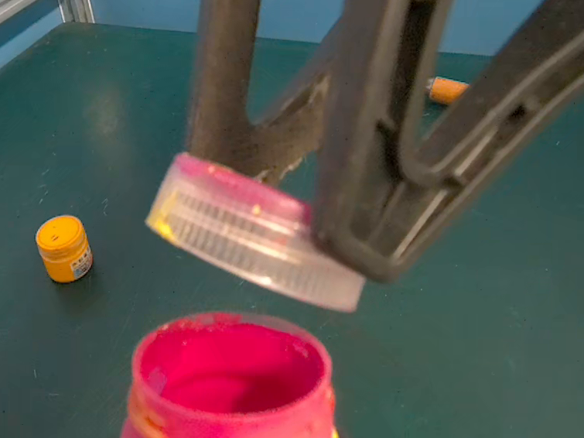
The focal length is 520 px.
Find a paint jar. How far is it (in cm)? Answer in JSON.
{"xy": [63, 234], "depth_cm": 35.6}
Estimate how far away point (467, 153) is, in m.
0.080
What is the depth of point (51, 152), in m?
0.486
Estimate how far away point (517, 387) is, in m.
0.288
